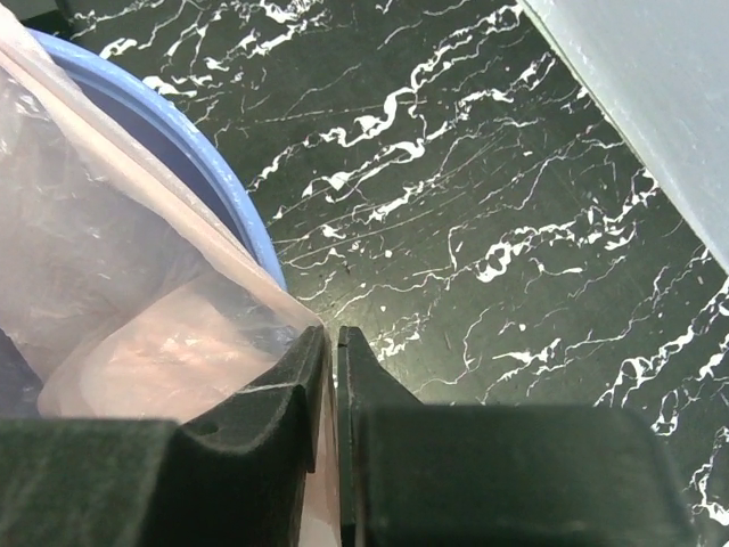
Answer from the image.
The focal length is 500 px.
Between the surface at column 355, row 375 and the surface at column 638, row 25, the lens is nearest to the surface at column 355, row 375.
Between the surface at column 583, row 22 and the surface at column 96, row 261, the one that comes first in depth is the surface at column 96, row 261.
From where the picture was taken, the surface at column 560, row 299 is about 45.2 cm away.
The depth at the surface at column 369, row 65 is 46.8 cm.
In this image, the depth of the surface at column 303, row 388 is roughly 9.4 cm.
The Euclidean distance from the surface at column 583, row 22 to the surface at column 638, row 25 measures 5.6 cm.
Straight-line distance, the surface at column 96, row 261 to the surface at column 369, row 65: 35.2 cm.
